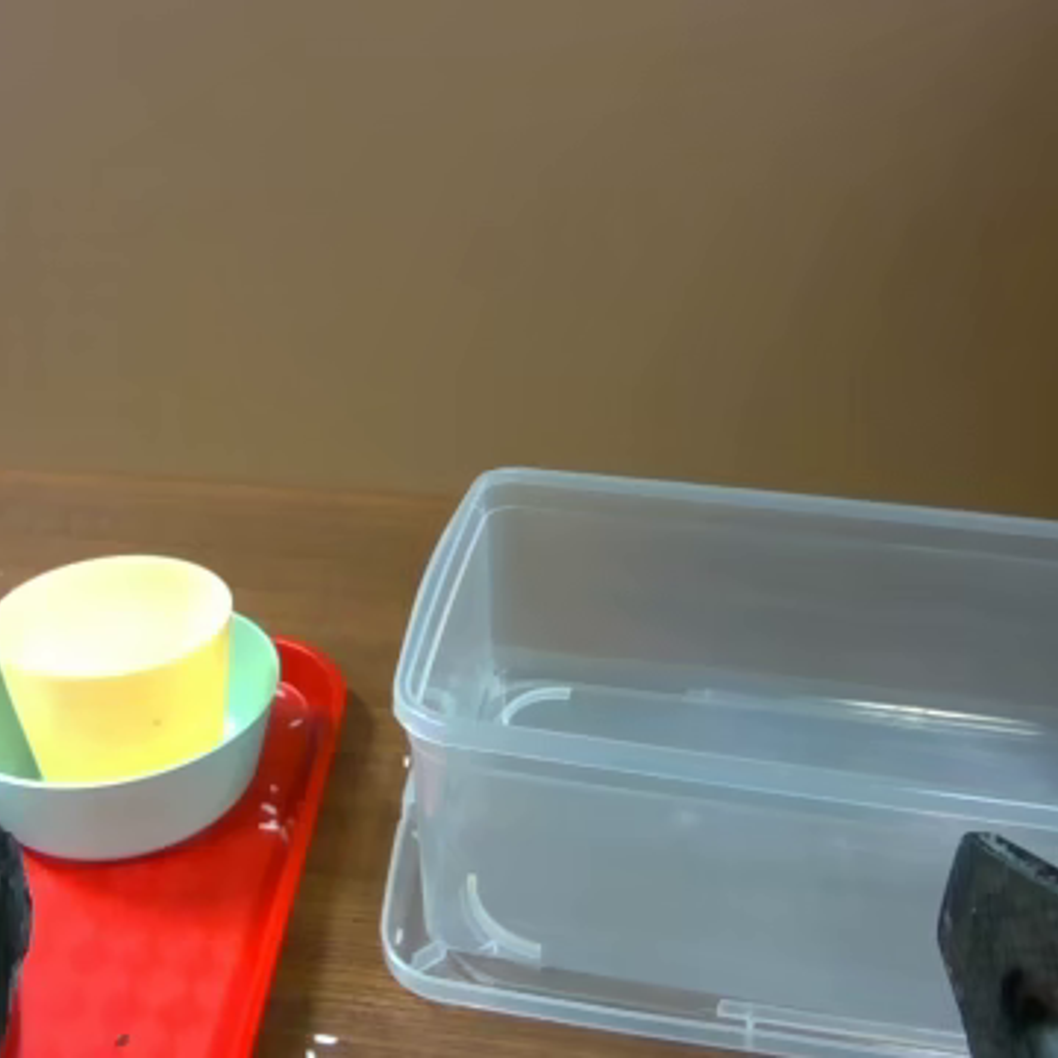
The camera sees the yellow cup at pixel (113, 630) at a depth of 320 mm.
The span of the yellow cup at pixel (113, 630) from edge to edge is 67 mm.
